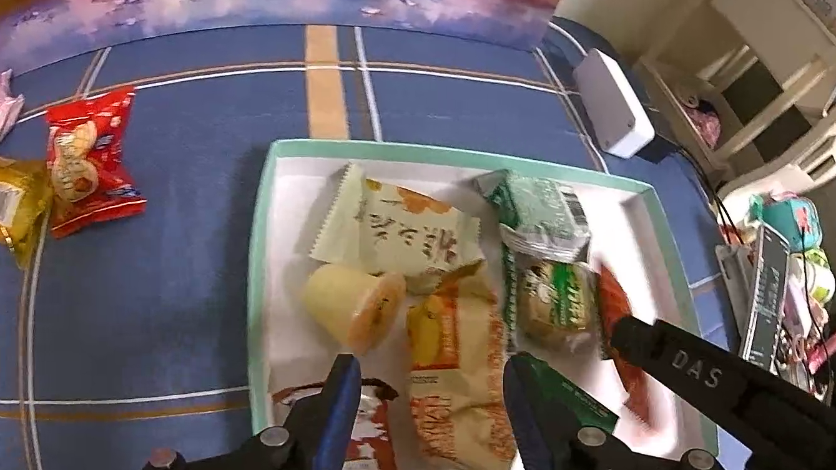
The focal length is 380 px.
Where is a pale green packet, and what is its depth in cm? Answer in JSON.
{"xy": [393, 224], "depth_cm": 20.3}
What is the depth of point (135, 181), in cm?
18.4
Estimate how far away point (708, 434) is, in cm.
21.4
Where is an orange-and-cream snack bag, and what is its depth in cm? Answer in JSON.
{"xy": [458, 387], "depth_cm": 14.7}
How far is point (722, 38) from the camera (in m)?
0.488
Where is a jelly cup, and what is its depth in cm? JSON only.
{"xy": [356, 304], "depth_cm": 15.8}
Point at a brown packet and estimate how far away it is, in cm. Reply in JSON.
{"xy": [361, 469], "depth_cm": 14.5}
